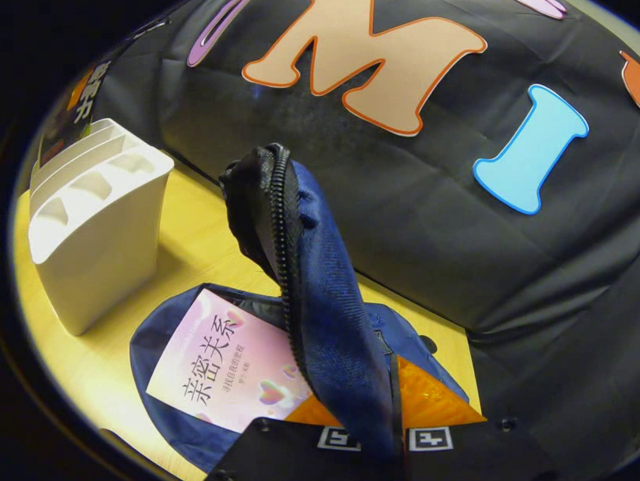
depth of the surface at [196, 270]
(in inches) A rough figure will do. Just the number.
16

What is the direct line distance between the surface at [196, 270] and the surface at [570, 221] (inches)? A rough figure will do. Just the number.
30

Where along the depth axis is the surface at [464, 102], counting from the camera (inches)? A rough figure will do. Just the number.
13

What's the range from the camera to the surface at [488, 368] (inches)? A rough figure will do. Just the number.
22

Camera-to-surface at [403, 91] range (inches)? A rough figure will do. Just the number.
13

Based on this photo, what's the distance between the surface at [464, 102] and the surface at [488, 368] (inches)? A rough figure will do. Just the number.
33

What's the depth of the surface at [529, 234] in this frame (inches)? A rough figure will do. Just the number.
15

